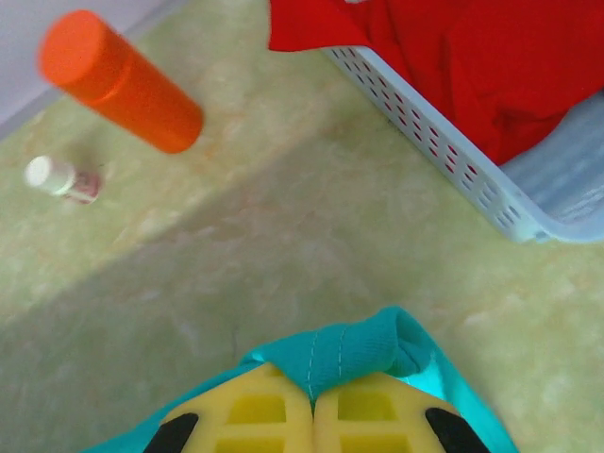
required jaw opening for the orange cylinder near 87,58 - 0.047 m.
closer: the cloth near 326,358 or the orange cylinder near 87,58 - The cloth.
